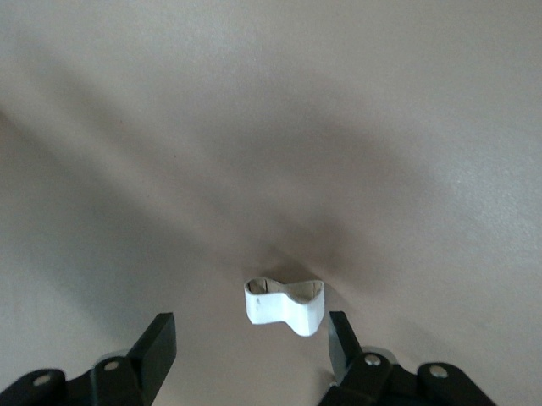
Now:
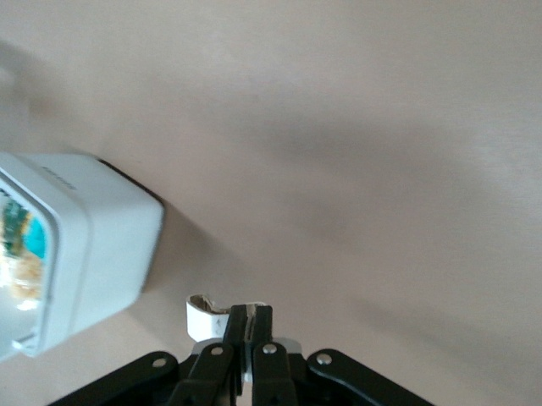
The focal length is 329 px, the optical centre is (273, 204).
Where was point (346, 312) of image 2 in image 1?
[163, 249]
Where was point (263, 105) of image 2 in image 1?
out of view
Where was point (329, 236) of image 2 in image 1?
[155, 160]
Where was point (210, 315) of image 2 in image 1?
moved
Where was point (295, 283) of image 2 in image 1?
[116, 212]
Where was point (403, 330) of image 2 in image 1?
[215, 273]
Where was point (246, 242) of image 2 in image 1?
[71, 159]
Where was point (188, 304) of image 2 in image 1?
moved
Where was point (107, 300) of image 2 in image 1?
out of view
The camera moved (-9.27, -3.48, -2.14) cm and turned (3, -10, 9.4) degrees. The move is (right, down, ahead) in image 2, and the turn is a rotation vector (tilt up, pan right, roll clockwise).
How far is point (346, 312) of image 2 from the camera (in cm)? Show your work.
In image 1: (163, 249)
Lens distortion: small
Without the rotation = (163, 249) rotated by (-3, 10, -9.4) degrees = (233, 277)
Shift in x = 233 − 346 = -113 px
Pixels from centre = 233 − 273 = -40 px
Depth = (focal length × move right − pixels from centre × move ahead) ÷ shift = (329 × (-9.27) − (-40) × (-2.14)) ÷ (-113) = (-3049.83 − 85.6) ÷ (-113) = -3135.43 ÷ (-113) = 27.7 cm
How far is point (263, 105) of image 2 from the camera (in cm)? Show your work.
In image 1: out of view, so can't triangulate
Estimated depth ≈ 28.5 cm
